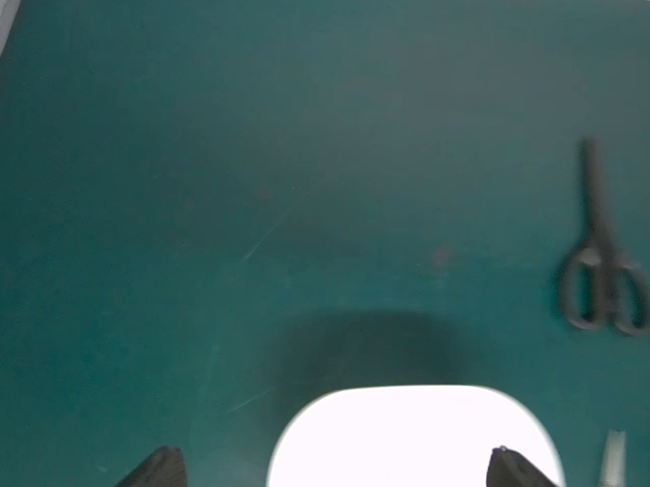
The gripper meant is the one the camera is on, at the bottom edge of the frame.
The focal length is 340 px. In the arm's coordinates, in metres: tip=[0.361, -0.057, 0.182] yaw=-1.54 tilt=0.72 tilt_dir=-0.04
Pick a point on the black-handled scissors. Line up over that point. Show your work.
Black-handled scissors: at (596, 257)
Spot straight below the gripper: (325, 406)
Error right in the image ≈ 0.226 m
Error up in the image ≈ 0.110 m
Image right, in the arm's axes = (cos(yaw), sin(yaw)) = (cos(-1.54), sin(-1.54)) = (0.031, -1.000)
Image up, in the arm's axes = (-sin(yaw), cos(yaw)) = (1.000, 0.031)
Move = error right · image right + error up · image up = 0.226 · (0.031, -1.000) + 0.110 · (1.000, 0.031) = (0.117, -0.223) m
Goal = tip + move = (0.361, -0.057) + (0.117, -0.223) = (0.478, -0.280) m
Length of the move = √(0.117² + (-0.223)²) = 0.252 m
Lined up before the move (within 0.02 m)? 0.252 ≥ 0.02, so no
